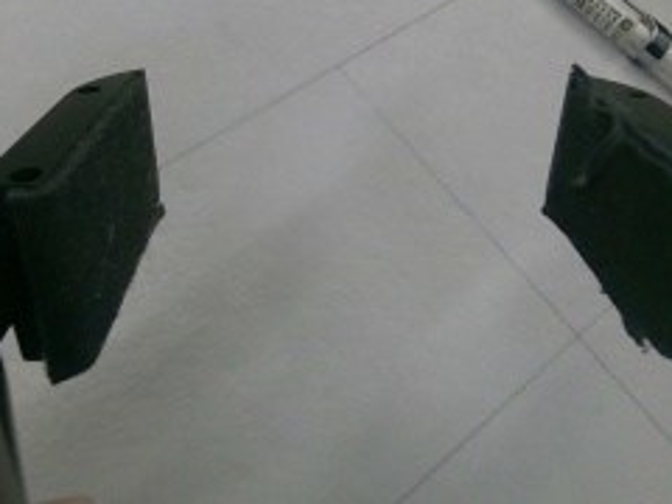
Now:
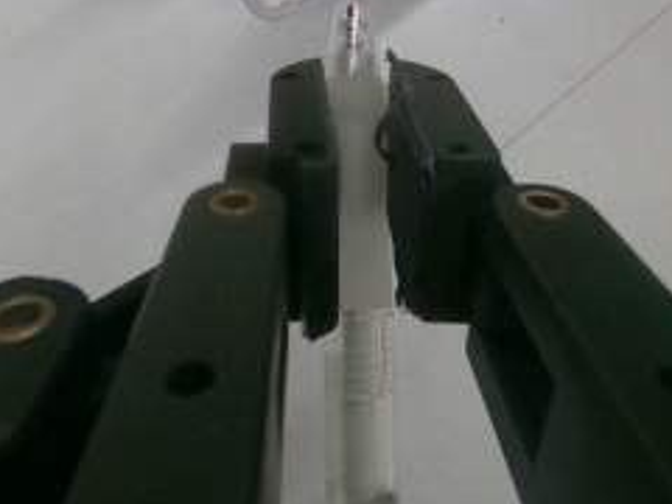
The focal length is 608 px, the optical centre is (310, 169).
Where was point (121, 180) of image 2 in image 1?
out of view
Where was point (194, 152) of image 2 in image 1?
out of view
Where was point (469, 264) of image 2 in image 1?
on the gripper
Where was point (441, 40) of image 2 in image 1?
out of view
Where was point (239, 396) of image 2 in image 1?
on the gripper
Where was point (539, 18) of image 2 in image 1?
out of view
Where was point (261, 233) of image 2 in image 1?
on the gripper
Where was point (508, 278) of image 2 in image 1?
on the gripper
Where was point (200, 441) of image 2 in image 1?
on the gripper
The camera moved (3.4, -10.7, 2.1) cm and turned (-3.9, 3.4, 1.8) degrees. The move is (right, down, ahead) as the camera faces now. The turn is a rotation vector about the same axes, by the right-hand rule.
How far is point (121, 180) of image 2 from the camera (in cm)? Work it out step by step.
Match in image 1: out of view, so can't triangulate
Depth ≈ 17.1 cm
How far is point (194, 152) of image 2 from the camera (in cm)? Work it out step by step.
Match in image 1: out of view, so can't triangulate
Depth ≈ 17.7 cm
